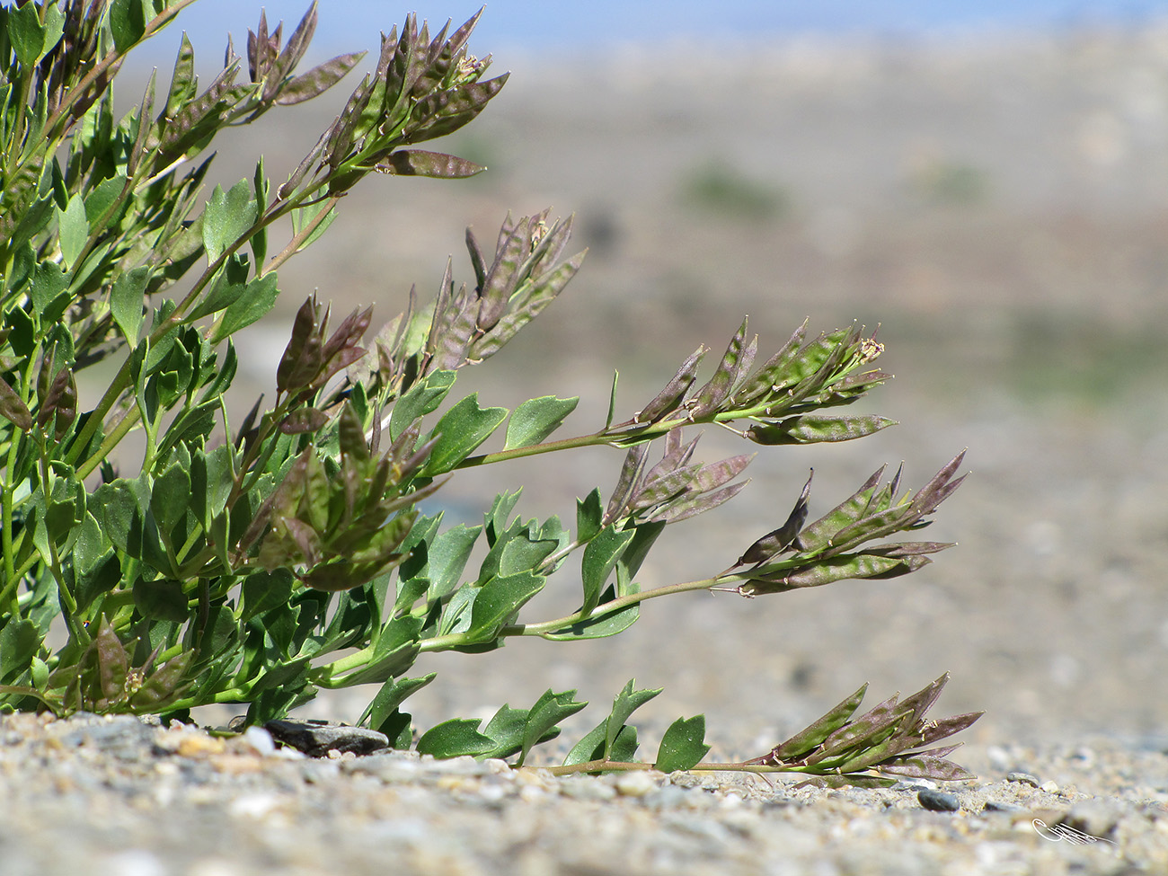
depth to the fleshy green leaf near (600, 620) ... 20.6 centimeters.
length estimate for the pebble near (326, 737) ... 1.6 centimeters.
